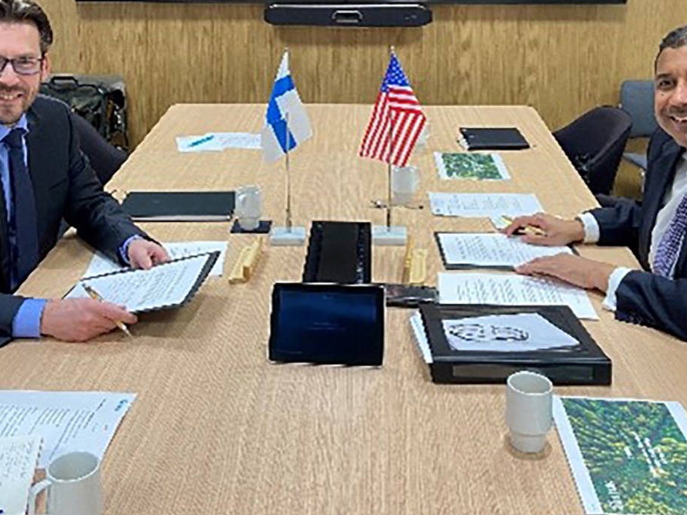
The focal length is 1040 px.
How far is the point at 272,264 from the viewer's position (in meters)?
2.42

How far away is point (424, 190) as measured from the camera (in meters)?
3.03

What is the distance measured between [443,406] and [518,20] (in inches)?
144

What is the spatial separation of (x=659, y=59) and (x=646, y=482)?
1.13 m

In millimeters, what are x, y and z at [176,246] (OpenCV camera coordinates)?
(-407, -27, 2526)

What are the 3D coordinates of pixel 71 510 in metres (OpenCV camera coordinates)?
(-0.35, 0.32, 1.34)

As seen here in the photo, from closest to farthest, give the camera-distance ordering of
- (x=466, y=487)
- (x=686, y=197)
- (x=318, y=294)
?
(x=466, y=487), (x=318, y=294), (x=686, y=197)

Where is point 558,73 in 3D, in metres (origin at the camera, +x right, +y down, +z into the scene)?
(1.07, -0.91, 5.11)

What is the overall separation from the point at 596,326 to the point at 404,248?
0.62 metres

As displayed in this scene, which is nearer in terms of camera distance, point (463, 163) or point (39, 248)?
point (39, 248)

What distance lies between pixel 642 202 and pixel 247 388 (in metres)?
1.27

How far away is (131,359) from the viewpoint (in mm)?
1903

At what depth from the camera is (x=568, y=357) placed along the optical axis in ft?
5.96

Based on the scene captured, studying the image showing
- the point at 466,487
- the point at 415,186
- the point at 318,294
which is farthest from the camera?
the point at 415,186

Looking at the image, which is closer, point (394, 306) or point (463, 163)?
point (394, 306)

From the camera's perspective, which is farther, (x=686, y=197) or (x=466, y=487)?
(x=686, y=197)

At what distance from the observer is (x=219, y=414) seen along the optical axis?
170 cm

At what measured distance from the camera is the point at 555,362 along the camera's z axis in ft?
5.92

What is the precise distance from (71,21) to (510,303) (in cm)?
363

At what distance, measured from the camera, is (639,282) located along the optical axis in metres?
2.10

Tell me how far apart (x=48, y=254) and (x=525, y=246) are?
1161 mm

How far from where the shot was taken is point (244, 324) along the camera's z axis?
207 centimetres

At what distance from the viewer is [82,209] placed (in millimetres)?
2612
